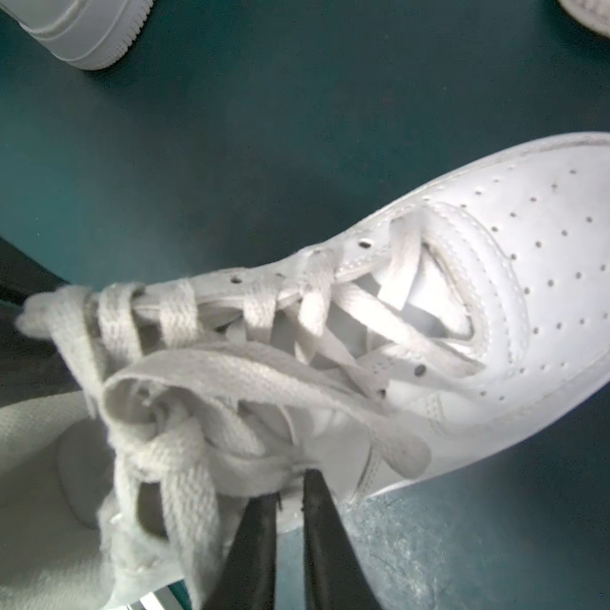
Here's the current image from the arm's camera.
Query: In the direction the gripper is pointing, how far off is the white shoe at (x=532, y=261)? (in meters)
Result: 0.040 m.
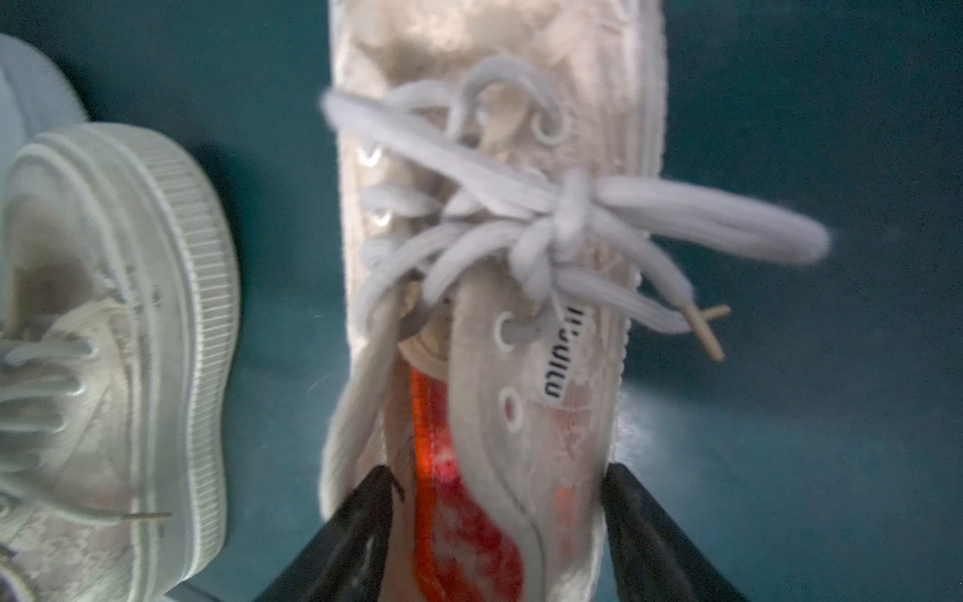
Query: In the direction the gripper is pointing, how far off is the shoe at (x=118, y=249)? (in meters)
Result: 0.067 m.
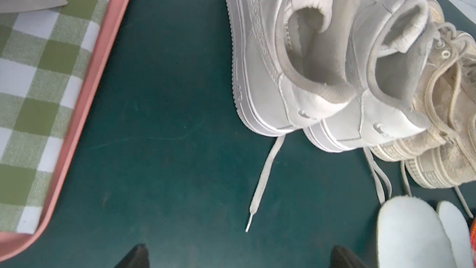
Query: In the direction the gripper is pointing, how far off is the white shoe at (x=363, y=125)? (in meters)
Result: 0.134 m.
